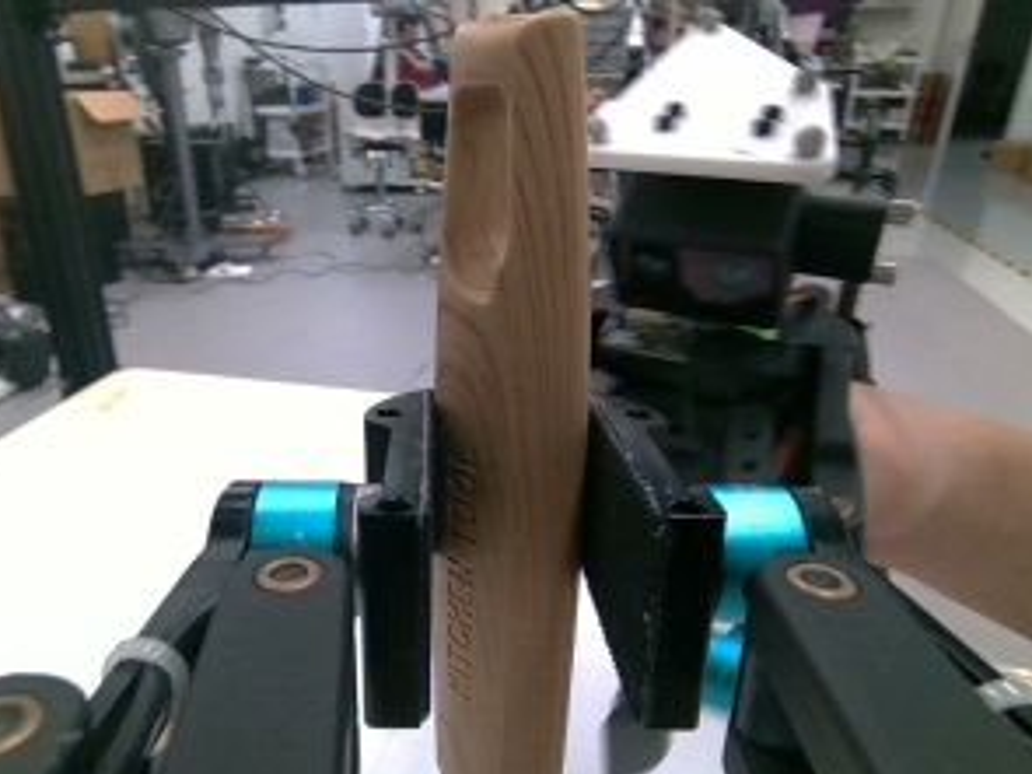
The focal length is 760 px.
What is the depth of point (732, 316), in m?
0.200
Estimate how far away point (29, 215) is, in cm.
125.3
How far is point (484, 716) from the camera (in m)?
0.106
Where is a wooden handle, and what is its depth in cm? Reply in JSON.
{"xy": [512, 288], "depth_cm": 8.6}
